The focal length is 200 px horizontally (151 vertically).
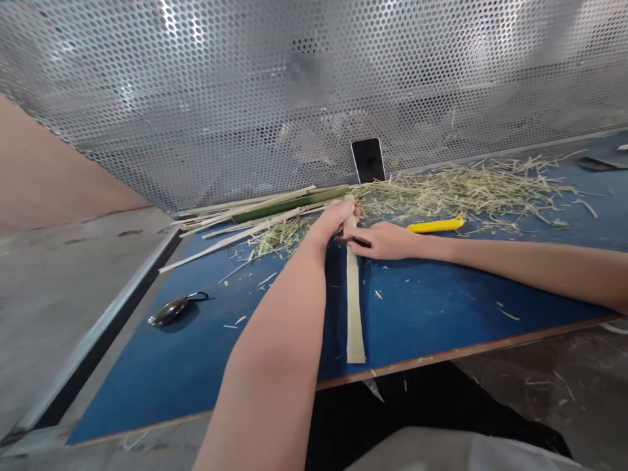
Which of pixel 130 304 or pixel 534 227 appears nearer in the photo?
pixel 534 227

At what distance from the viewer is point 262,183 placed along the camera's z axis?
2.123 ft

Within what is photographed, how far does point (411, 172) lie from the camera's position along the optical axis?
610 millimetres

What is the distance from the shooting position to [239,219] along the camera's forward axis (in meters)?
0.594

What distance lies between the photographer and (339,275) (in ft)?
1.194

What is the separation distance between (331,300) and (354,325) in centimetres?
6.6

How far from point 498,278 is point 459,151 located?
607 mm

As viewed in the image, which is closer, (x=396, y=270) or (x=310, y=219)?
(x=396, y=270)

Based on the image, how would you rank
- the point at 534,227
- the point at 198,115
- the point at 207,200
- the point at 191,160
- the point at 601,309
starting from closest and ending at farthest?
the point at 601,309 → the point at 534,227 → the point at 198,115 → the point at 191,160 → the point at 207,200

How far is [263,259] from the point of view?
45.2cm

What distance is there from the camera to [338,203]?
17.44 inches

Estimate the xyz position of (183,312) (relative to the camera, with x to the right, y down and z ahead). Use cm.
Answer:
(-21.7, 17.5, 38.9)

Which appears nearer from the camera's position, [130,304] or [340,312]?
[340,312]

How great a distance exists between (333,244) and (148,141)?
1.756ft

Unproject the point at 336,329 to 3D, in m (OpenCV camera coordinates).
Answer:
(0.034, 0.177, 0.283)

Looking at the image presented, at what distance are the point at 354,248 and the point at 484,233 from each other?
26.6 cm

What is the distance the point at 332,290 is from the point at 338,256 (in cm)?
9.2

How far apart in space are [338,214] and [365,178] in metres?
0.253

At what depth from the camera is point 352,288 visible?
0.313m

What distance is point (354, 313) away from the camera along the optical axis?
11.10 inches

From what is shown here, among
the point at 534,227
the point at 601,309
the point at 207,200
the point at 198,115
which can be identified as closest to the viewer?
the point at 601,309

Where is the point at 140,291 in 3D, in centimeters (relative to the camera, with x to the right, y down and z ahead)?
(-37.9, 16.7, 52.4)

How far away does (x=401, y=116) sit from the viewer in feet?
1.642
